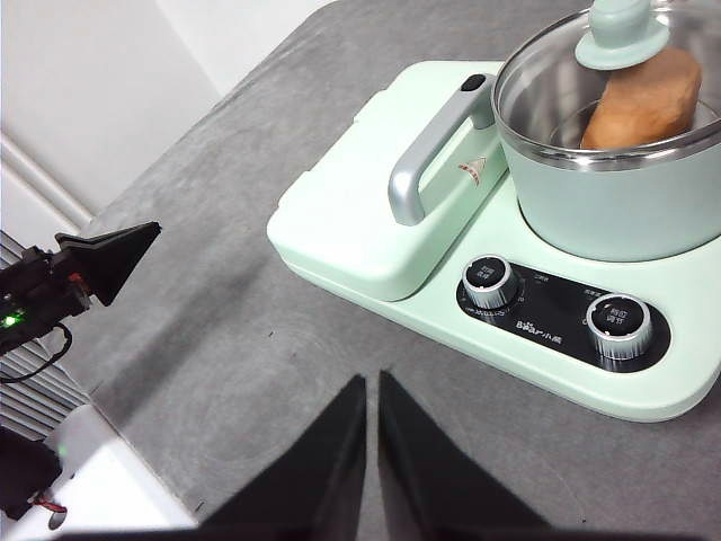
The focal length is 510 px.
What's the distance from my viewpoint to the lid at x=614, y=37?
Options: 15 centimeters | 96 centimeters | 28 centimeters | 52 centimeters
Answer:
28 centimeters
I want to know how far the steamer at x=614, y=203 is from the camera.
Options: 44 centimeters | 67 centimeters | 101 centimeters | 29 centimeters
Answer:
29 centimeters
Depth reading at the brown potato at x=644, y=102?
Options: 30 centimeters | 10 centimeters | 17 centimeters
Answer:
30 centimeters
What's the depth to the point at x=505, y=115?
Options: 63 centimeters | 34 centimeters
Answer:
34 centimeters
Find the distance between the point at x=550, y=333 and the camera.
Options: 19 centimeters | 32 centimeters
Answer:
32 centimeters
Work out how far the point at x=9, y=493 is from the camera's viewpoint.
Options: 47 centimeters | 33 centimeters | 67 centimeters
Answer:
47 centimeters
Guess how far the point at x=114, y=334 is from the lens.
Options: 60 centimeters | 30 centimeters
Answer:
60 centimeters
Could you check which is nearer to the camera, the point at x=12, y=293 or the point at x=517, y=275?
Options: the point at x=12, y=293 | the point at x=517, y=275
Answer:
the point at x=517, y=275
